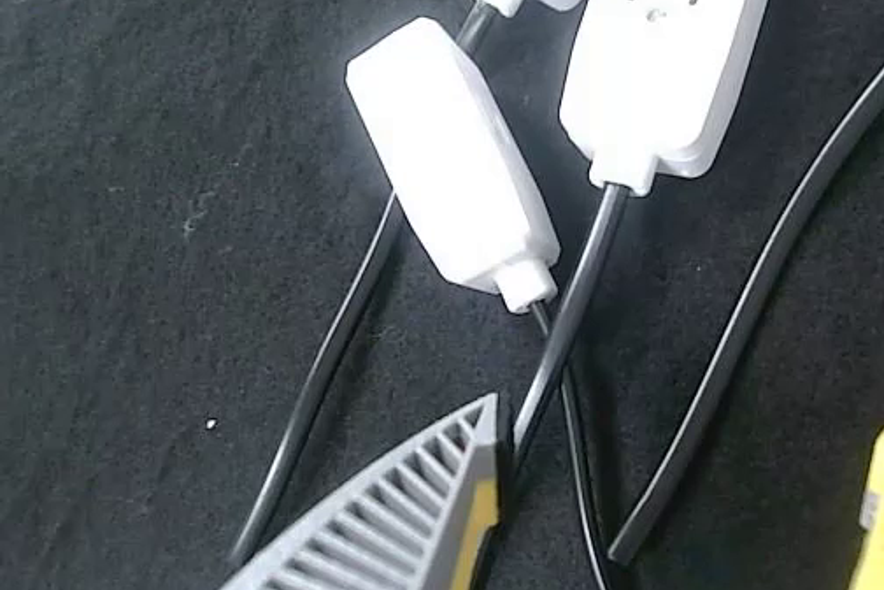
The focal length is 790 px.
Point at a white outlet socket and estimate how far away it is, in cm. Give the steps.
Pixel: (676, 35)
Endpoints: (583, 17), (748, 65)
Size in the image = sqrt((748 - 583)**2 + (65 - 17)**2) = 172 px
True size ~ 3.3 cm
Depth = focal length * true size / size in the image = 790 * 3.3 / 172 = 15.2 cm
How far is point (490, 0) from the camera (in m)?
0.172
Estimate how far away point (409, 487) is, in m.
0.104
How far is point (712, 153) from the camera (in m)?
0.151
